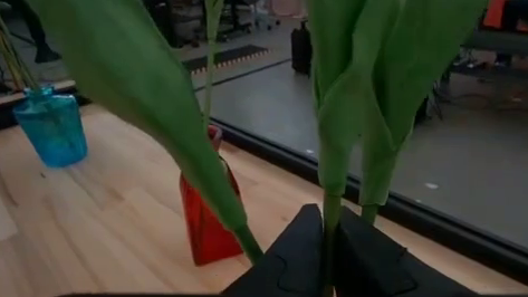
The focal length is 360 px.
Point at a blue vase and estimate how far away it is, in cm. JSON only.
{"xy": [48, 117], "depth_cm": 43.1}
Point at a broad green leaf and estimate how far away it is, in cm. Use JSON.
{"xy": [127, 73], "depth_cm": 7.3}
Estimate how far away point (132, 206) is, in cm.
38.6
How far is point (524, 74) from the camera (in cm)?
268.1
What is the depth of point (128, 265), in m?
0.31
